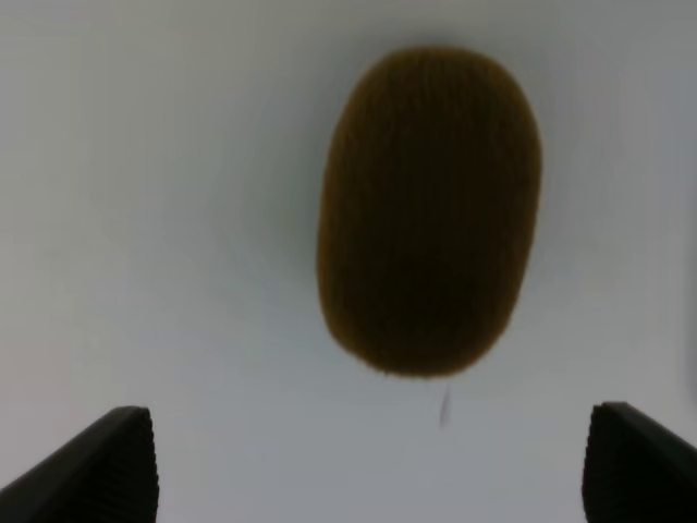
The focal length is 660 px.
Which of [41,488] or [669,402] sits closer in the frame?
[41,488]

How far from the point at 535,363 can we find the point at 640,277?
0.042 meters

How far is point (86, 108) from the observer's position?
0.628ft

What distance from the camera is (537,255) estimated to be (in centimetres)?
20.6

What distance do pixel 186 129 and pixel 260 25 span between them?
36 millimetres

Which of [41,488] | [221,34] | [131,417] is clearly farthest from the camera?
[221,34]

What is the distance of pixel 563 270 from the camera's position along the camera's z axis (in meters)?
0.208

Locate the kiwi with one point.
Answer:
(430, 213)

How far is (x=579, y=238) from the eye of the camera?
20.5 centimetres

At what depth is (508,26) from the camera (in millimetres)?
189

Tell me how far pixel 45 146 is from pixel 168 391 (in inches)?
3.29

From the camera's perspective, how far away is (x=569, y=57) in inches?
7.56

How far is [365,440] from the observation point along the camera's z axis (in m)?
0.221

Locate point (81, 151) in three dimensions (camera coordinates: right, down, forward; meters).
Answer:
(-0.080, -0.033, 0.194)

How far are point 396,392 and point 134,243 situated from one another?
9.5 cm

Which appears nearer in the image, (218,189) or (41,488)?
(41,488)

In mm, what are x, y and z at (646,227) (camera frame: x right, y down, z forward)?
(90, -12, 205)

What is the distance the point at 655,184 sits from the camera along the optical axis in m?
0.202
